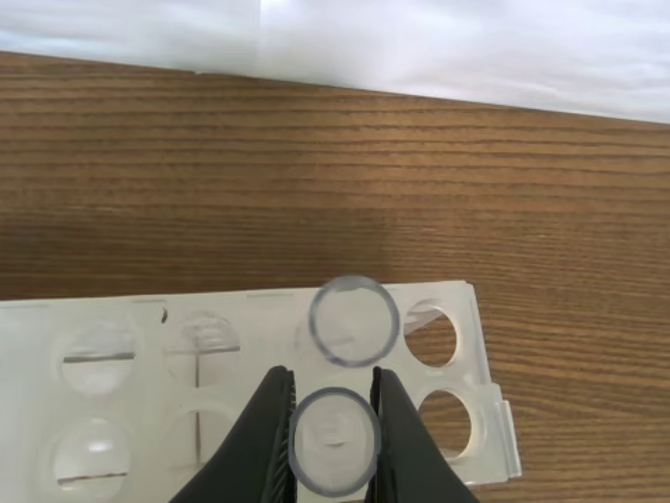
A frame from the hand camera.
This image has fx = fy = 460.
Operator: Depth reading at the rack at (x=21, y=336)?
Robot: 4.8 inches
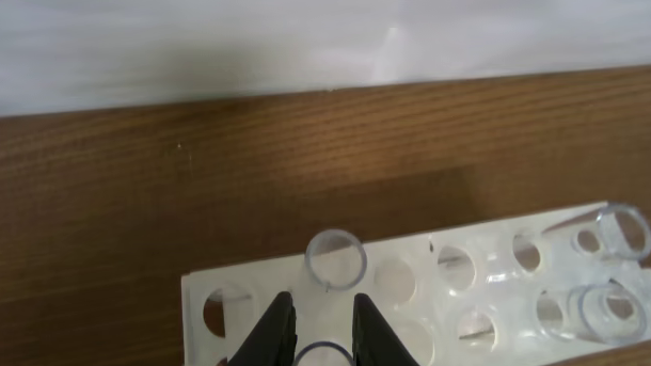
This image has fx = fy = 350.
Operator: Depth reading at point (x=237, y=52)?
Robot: 9.0 inches
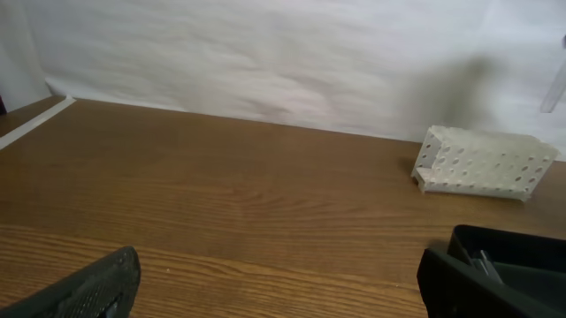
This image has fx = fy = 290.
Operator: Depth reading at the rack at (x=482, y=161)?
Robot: 17.1 inches
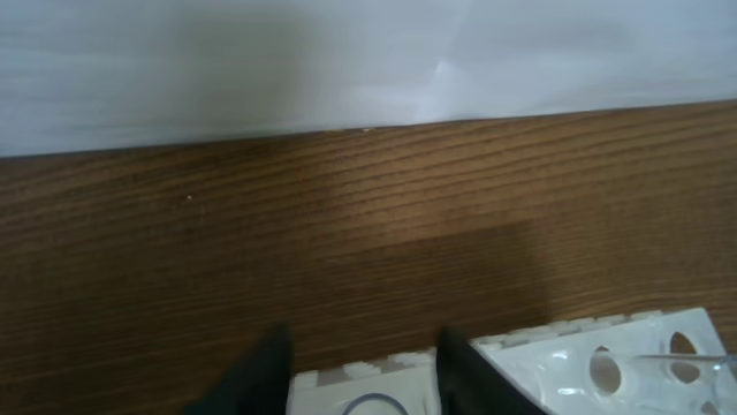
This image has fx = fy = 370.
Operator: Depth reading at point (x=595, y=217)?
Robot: 9.7 inches
